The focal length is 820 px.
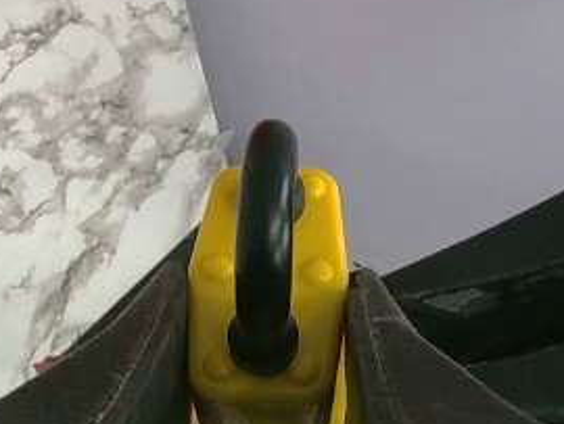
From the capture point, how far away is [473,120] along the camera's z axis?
724 mm

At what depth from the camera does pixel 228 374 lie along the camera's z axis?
12.5 centimetres

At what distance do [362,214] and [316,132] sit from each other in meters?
0.093

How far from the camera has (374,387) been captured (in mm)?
90

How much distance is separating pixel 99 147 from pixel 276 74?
0.746 ft

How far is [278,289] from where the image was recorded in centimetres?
11.4

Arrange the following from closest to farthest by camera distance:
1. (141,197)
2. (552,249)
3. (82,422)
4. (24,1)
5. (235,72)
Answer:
1. (82,422)
2. (552,249)
3. (24,1)
4. (141,197)
5. (235,72)

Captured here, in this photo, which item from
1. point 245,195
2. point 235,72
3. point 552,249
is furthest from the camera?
point 235,72

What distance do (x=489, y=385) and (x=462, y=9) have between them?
0.572 m

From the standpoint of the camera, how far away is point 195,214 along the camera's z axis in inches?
28.72

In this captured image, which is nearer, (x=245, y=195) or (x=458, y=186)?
(x=245, y=195)

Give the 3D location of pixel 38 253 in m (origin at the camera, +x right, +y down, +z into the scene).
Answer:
(-0.160, 0.027, 0.545)

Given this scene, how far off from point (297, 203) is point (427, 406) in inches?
2.33

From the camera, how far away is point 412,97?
0.736 m

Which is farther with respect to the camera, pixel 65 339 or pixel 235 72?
pixel 235 72

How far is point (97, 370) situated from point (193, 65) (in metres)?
0.662

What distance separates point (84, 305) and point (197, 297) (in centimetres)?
47.9

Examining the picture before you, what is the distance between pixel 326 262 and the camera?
5.28 inches

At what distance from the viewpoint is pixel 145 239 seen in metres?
0.656

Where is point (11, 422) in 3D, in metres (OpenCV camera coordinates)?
(-0.026, 0.020, 0.080)

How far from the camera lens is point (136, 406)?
8.6cm

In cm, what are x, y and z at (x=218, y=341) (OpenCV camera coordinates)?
(-1.0, 1.9, 12.5)

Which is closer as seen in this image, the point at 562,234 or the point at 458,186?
the point at 562,234
